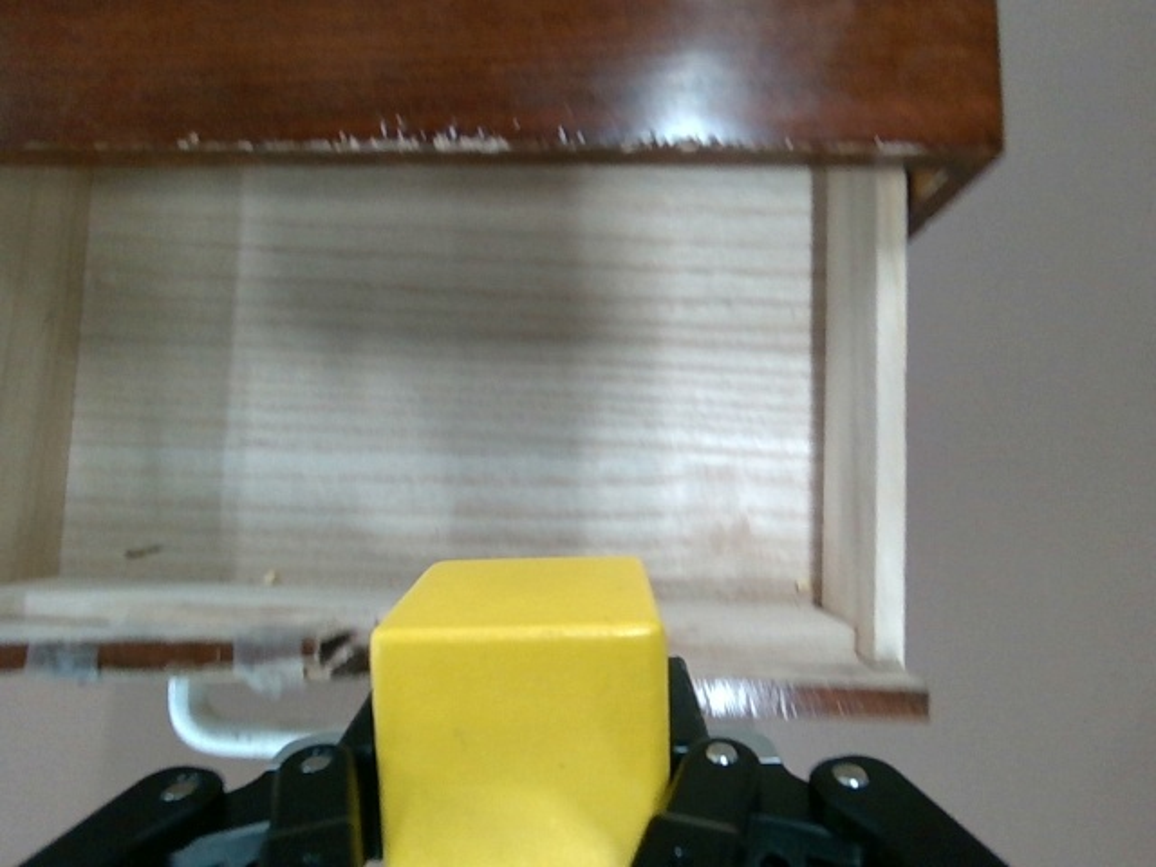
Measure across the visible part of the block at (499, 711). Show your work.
Physical size ~ 4.9 cm
Edge pixels: (374, 711), (669, 711)
Size in pixels = 669 - 374 = 295 px
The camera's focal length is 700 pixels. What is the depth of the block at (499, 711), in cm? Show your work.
Distance = focal length * physical size / size in pixels = 700 * 4.9 / 295 = 11.6 cm
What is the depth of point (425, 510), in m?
0.277
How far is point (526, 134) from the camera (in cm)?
19.5
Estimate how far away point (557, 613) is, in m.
0.121
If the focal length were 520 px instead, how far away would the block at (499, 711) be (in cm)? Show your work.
Distance = focal length * physical size / size in pixels = 520 * 4.9 / 295 = 8.6 cm
